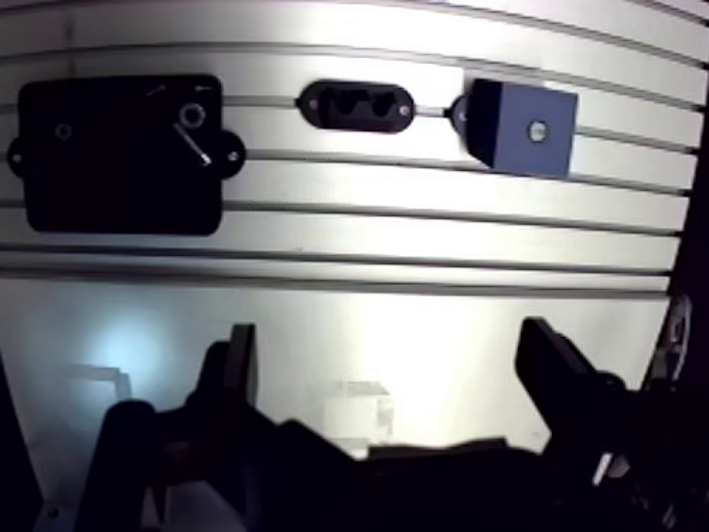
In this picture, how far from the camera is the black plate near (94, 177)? I'd estimate 46.6cm.
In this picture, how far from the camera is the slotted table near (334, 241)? I'd estimate 52.7cm.
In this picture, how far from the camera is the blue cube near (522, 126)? I'd estimate 43.1cm.
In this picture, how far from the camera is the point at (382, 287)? I'd estimate 54.4cm.
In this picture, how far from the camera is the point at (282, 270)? I'd estimate 53.4cm.
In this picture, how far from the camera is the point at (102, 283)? I'd estimate 50.4cm.
